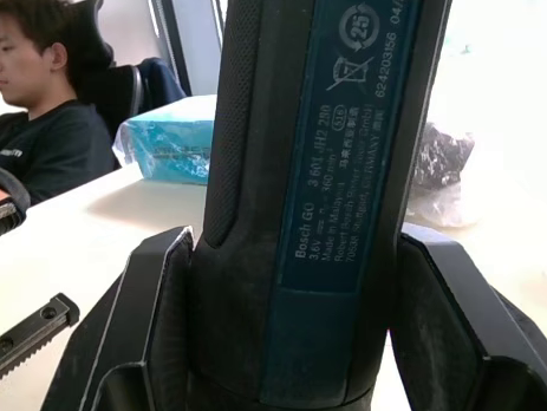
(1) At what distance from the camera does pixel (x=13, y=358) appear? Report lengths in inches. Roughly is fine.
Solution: Approximately 7 in.
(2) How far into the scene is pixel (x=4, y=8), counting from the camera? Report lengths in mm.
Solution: Maybe 966 mm.
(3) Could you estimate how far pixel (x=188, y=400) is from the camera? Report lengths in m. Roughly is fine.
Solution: Pixel (x=188, y=400) sits about 0.08 m away.
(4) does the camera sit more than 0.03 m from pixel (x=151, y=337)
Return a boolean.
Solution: true
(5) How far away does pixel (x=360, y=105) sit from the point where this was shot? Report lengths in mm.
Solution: The depth is 67 mm.
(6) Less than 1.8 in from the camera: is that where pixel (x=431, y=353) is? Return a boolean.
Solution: false
